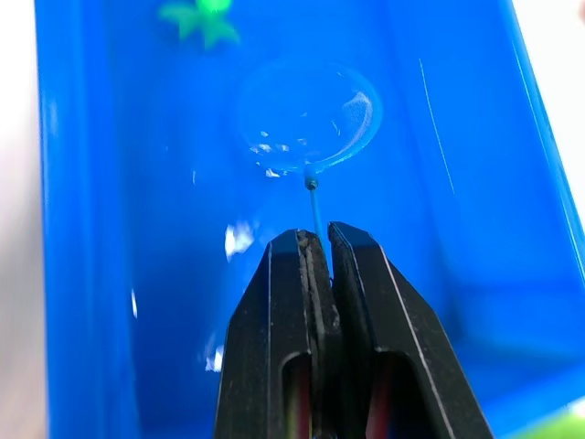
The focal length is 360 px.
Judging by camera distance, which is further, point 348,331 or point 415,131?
point 415,131

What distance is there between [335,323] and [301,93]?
13.3 centimetres

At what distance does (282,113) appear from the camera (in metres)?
0.166

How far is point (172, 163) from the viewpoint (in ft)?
0.500

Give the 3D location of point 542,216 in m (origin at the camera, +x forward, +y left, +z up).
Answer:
(0.138, -0.097, 0.000)

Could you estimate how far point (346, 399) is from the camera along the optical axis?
6.2 cm

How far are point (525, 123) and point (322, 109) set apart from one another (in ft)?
0.278

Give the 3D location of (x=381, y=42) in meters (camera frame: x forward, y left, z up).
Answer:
(0.193, -0.048, 0.095)

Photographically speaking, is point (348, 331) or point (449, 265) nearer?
point (348, 331)

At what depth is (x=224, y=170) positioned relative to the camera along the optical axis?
6.15 inches

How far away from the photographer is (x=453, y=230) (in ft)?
0.578

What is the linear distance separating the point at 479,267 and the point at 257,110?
0.415 ft

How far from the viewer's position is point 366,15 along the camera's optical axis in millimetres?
196

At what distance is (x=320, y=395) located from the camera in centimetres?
6.0

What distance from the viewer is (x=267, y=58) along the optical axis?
0.173m

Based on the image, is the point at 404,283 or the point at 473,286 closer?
the point at 404,283

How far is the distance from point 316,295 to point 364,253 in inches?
0.54

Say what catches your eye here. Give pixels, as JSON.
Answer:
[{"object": "net", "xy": [306, 115]}]
